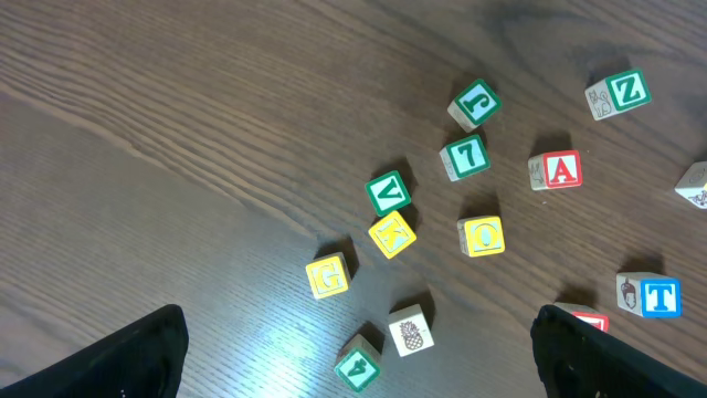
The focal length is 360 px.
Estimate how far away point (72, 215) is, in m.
0.350
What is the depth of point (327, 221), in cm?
33.4
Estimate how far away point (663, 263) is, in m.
0.313
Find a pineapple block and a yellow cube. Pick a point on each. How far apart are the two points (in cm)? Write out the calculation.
Pineapple block: pixel (409, 326), depth ≈ 29.7 cm
Yellow cube: pixel (393, 237), depth ≈ 29.9 cm
Offset across the image ≈ 7.5 cm
Depth offset = 29.9 − 29.7 = 0.2 cm
Distance = √(offset across the image² + depth offset²) = √(7.5² + 0.2²) = 7.5 cm
